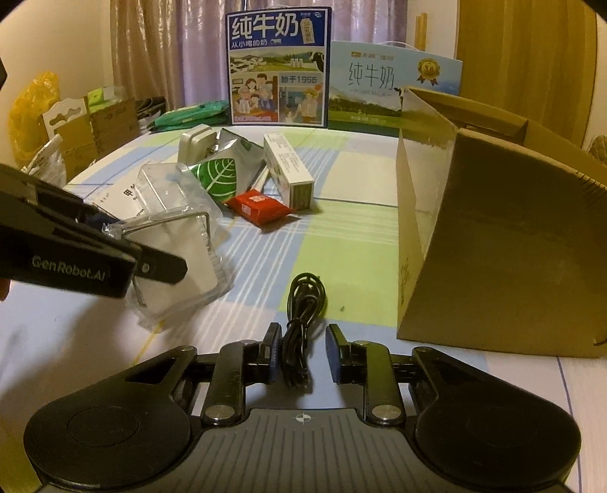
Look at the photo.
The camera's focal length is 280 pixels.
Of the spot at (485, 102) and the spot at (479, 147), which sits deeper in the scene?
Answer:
the spot at (485, 102)
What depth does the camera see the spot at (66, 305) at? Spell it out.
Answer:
eighteen centimetres
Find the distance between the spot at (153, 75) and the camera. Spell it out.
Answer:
one hundred thirty-one centimetres
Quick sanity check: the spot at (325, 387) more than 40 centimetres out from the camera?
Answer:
no
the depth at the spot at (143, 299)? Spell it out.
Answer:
sixteen centimetres
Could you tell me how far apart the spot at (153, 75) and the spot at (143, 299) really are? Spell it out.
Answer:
one hundred eighty-four centimetres
